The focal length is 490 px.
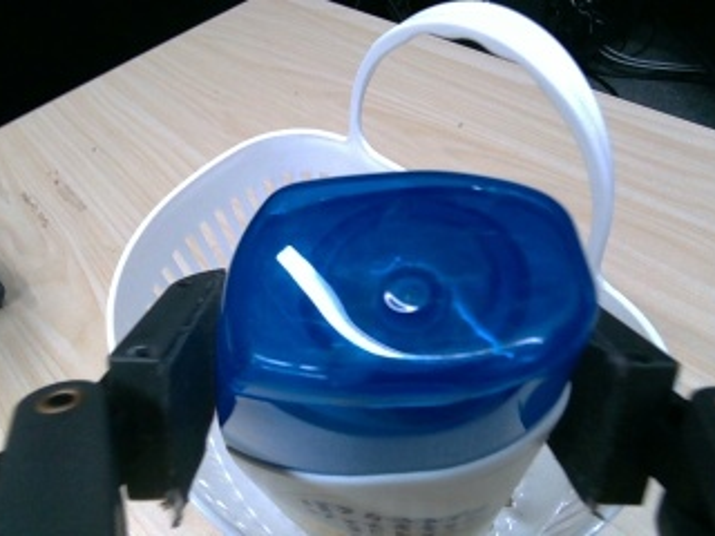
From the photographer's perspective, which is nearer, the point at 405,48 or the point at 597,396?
the point at 597,396

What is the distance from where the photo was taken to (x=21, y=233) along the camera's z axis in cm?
31.6

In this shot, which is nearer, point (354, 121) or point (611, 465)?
point (611, 465)

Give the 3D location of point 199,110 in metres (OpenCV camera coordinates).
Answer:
(-0.127, -0.127, 0.382)

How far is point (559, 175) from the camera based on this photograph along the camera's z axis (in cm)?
29.9

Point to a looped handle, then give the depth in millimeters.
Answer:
[506,77], 367 millimeters

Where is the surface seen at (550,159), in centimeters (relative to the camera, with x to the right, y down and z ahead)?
(11.8, -6.7, 30.8)

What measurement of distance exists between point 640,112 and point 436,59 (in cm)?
15.1

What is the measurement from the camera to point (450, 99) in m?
0.357

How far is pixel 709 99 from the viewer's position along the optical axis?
1366mm

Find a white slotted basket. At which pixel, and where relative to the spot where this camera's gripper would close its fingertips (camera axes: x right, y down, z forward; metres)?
[179, 240], offset (-0.065, -0.017, 0.060)

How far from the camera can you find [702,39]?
51.79 inches

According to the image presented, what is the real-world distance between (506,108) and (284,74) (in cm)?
18.0

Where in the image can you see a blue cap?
[405,320]

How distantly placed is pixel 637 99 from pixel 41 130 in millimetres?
1490

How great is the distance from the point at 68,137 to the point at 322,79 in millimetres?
216

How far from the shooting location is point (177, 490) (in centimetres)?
7.1

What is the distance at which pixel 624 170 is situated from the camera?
297 mm

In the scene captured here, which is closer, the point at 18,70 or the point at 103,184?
the point at 103,184

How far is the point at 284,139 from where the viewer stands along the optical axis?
0.596 ft
